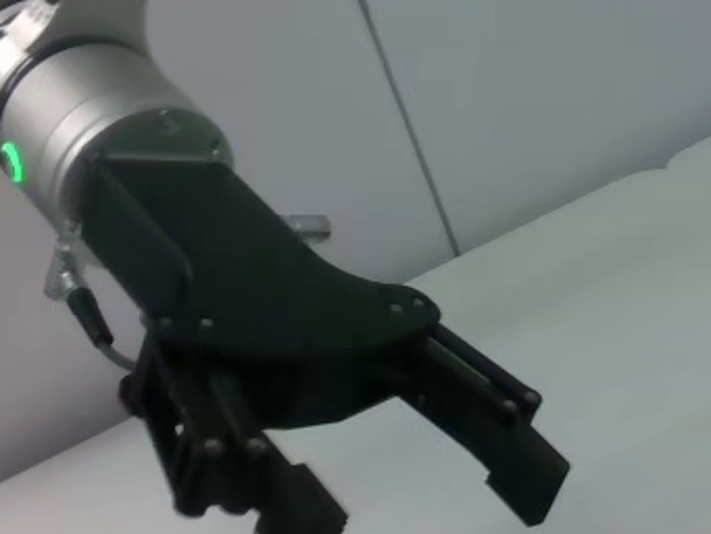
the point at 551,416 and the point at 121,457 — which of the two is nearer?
the point at 551,416

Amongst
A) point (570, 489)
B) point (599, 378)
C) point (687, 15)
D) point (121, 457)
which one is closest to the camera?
point (570, 489)

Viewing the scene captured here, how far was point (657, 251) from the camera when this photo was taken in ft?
2.470

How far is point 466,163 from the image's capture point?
0.890m

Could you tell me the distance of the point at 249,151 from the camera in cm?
84.8

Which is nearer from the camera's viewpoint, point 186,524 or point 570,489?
point 570,489

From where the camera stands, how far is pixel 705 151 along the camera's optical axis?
888mm

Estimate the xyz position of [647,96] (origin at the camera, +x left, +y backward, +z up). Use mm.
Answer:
(-214, -911, 125)

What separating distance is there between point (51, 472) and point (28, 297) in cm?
11.3

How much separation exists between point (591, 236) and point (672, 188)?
0.072m

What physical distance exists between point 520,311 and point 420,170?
169 mm

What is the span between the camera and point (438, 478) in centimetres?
60.5

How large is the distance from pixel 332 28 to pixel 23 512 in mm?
359

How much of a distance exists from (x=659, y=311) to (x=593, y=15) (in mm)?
293

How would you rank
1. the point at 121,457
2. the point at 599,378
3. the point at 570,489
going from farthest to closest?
the point at 121,457 > the point at 599,378 > the point at 570,489

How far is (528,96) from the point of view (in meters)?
0.890

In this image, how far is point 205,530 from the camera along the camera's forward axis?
648mm

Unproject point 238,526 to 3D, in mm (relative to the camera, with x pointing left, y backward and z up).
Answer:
(58, -639, -129)

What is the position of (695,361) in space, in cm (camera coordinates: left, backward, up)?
(-16.5, -60.4, -4.6)

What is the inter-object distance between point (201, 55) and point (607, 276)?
298 millimetres

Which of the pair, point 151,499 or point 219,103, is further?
point 219,103

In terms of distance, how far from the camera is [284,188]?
86.1cm

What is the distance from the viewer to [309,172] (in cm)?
86.3
